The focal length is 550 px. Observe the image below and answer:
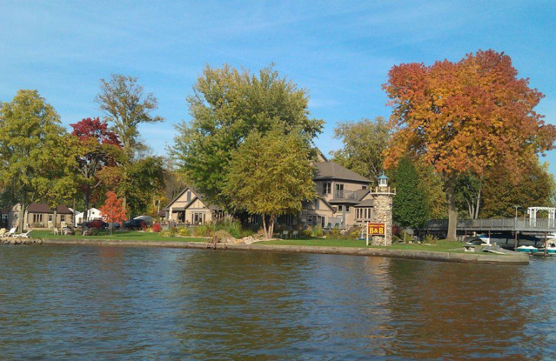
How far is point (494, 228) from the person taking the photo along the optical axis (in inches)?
2522

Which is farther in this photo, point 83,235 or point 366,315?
point 83,235

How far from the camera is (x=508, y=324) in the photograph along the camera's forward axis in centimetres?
1958

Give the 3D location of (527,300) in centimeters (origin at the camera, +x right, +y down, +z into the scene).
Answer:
(1125, 544, 2489)

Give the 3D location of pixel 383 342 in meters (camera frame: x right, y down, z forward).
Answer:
(3.18, 4.91, 16.67)

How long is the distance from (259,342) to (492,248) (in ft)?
112

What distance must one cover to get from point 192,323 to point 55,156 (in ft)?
166

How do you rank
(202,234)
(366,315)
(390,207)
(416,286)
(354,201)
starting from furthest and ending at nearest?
1. (354,201)
2. (202,234)
3. (390,207)
4. (416,286)
5. (366,315)

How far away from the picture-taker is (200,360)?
47.2 feet

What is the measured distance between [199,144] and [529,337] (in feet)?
162

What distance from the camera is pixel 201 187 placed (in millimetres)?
65438

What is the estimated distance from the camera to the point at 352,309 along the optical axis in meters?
21.8

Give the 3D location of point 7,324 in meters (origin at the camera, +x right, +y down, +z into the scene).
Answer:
(-8.72, 4.65, 17.80)

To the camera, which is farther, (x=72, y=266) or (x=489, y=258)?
(x=489, y=258)

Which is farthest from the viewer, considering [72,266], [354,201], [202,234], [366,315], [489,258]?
[354,201]

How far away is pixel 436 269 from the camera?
37031 mm

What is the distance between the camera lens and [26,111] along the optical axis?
205 feet

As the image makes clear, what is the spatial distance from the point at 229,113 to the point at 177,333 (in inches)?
1921

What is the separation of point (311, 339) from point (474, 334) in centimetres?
550

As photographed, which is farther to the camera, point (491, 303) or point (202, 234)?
point (202, 234)

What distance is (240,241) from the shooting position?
2184 inches

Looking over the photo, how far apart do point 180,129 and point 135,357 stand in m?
52.8

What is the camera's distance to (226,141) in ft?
209
